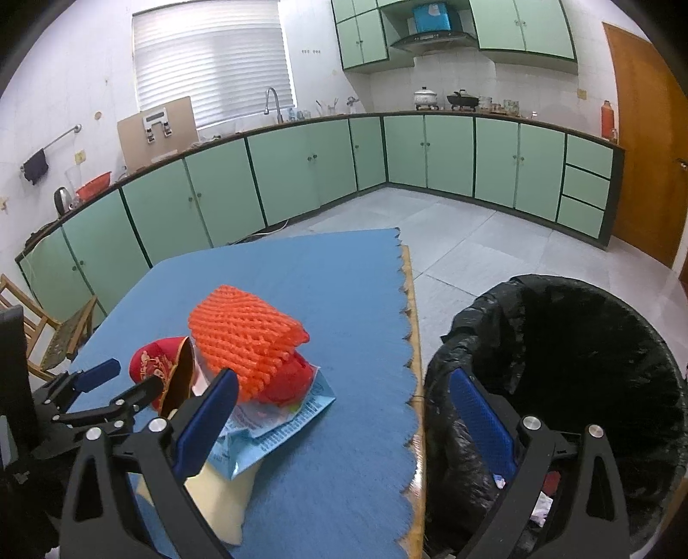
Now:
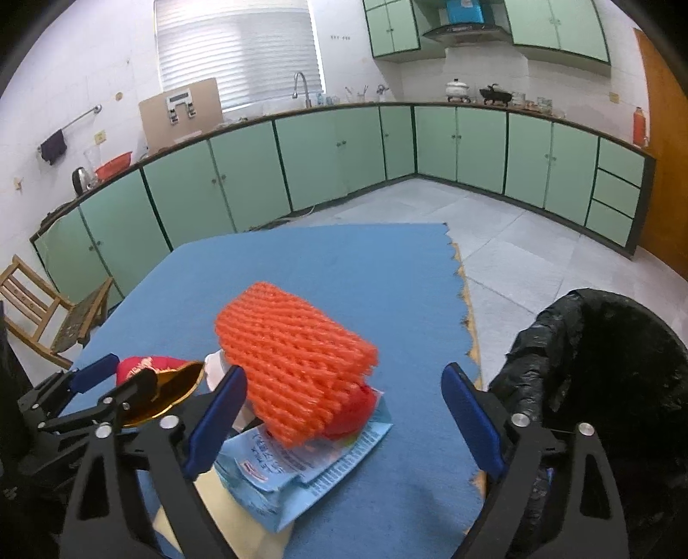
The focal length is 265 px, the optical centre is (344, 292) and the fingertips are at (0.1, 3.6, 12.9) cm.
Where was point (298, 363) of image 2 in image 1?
[244, 338]
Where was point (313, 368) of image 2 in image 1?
[254, 340]
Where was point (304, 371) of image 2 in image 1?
[248, 342]
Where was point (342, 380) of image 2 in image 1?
[278, 350]
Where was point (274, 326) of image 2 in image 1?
[230, 314]
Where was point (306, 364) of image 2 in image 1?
[250, 338]
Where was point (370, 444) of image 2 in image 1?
[313, 413]
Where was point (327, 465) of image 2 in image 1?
[274, 426]
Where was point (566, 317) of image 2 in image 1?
[501, 301]
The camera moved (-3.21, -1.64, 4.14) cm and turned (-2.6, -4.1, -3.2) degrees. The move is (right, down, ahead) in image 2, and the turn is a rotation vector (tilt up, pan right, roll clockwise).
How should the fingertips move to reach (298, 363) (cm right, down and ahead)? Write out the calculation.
In image 1: (244, 338)
Lens distortion: small
Corrected for the turn = (244, 338) rotated by (2.6, 4.1, 3.2) degrees = (264, 320)
Parallax in y = 320 - 363 = -43 px
Pixels from centre = 320 - 292 = 28 px
Depth = (focal length * move down - pixels from centre * move ahead) / parallax = (265 * (-1.64) - 28 * 4.14) / (-43) = (-434.6 - 115.92) / (-43) = -550.52 / (-43) = 12.8 cm
Right of the camera: about -2.3 cm
Down from the camera: about 3.6 cm
Offset = (right, down, depth) - fingertips = (-2.3, 3.6, 12.8) - (0.1, 3.6, 12.9) = (-2.4, 0.0, -0.1) cm
Between the fingers? maybe
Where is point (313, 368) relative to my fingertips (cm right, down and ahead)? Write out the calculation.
In image 1: (254, 340)
Lens distortion: small
Corrected for the turn = (254, 340) rotated by (2.6, 4.1, 3.2) degrees = (273, 322)
Parallax in y = 322 - 368 = -46 px
Pixels from centre = 322 - 292 = 30 px
Depth = (focal length * move down - pixels from centre * move ahead) / parallax = (265 * (-1.64) - 30 * 4.14) / (-46) = (-434.6 - 124.2) / (-46) = -558.8 / (-46) = 12.1 cm
Right of the camera = (x - centre x) * depth / focal length = (313 - 344) * 12.1 / 265 = -1.4 cm
Down from the camera = (y - centre y) * depth / focal length = (368 - 292) * 12.1 / 265 = 3.5 cm
Offset = (right, down, depth) - fingertips = (-1.4, 3.5, 12.1) - (0.1, 3.6, 12.9) = (-1.5, -0.1, -0.8) cm
Between the fingers? yes
